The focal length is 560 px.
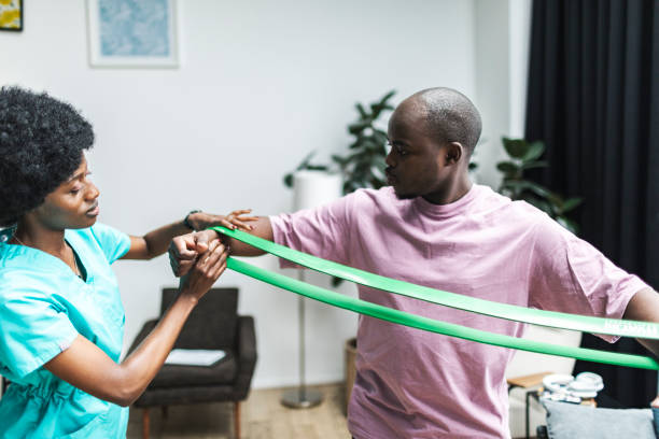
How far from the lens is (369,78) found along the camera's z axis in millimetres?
4094

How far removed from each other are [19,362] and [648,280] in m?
2.83

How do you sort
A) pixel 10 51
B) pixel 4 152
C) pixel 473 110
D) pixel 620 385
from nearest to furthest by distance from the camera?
pixel 4 152 → pixel 473 110 → pixel 620 385 → pixel 10 51

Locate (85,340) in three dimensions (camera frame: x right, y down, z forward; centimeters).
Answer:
(-49, 24, 113)

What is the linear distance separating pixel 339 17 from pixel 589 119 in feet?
6.04

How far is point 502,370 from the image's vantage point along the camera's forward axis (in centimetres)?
129

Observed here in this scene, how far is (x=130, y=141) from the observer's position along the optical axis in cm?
379

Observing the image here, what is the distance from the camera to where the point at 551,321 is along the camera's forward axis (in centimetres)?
110

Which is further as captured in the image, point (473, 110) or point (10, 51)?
point (10, 51)

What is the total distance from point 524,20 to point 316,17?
143cm

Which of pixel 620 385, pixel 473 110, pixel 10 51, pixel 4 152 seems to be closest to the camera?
pixel 4 152

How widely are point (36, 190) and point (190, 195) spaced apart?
279cm

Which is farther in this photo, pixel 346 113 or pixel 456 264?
pixel 346 113

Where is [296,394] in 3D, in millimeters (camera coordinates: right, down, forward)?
(-230, 1228, 3926)

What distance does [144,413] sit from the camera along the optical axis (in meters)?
3.08

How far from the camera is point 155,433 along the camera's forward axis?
3369mm

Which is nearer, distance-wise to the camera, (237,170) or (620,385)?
(620,385)

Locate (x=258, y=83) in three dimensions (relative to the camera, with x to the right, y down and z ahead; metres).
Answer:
(-0.49, -0.95, 3.92)

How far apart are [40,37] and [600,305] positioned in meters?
3.71

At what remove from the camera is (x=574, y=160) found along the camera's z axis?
3.39m

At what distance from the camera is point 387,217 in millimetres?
1362

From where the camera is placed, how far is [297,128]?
158 inches

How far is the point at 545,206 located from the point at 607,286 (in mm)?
2292
